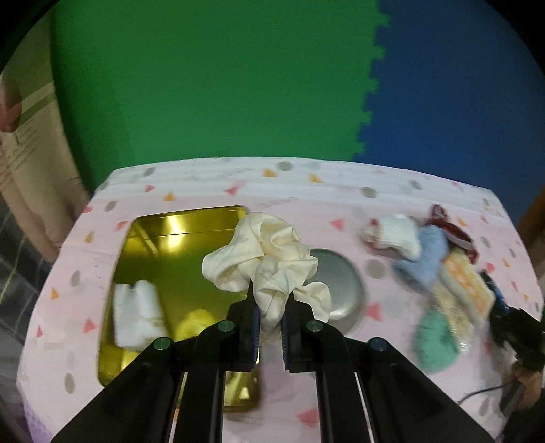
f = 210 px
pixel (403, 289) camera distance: 23.5 centimetres
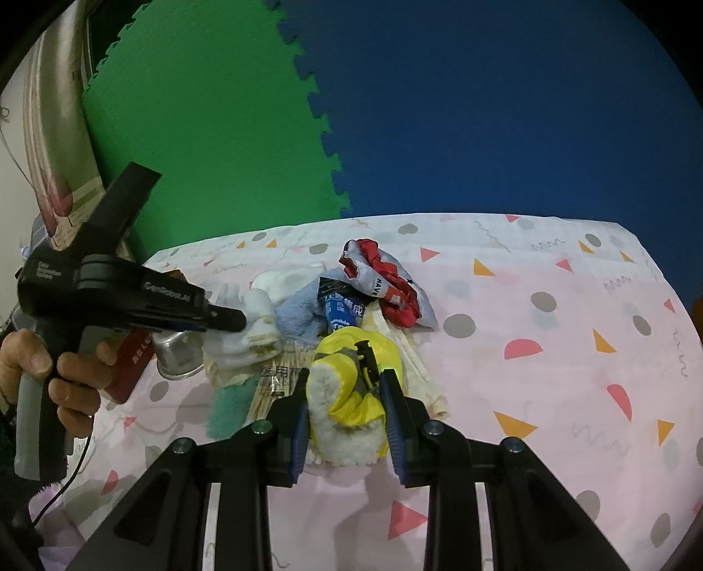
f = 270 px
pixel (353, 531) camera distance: 12.6 centimetres
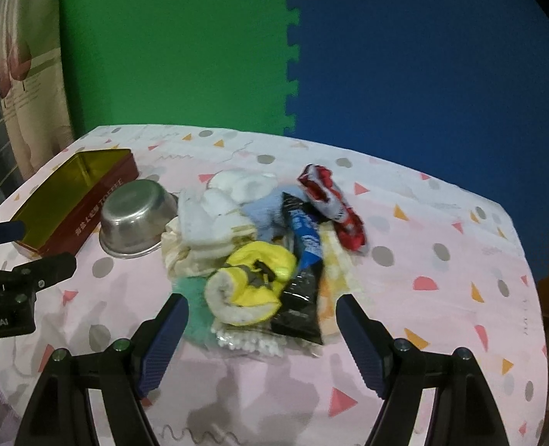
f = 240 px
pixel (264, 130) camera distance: 48.3 centimetres
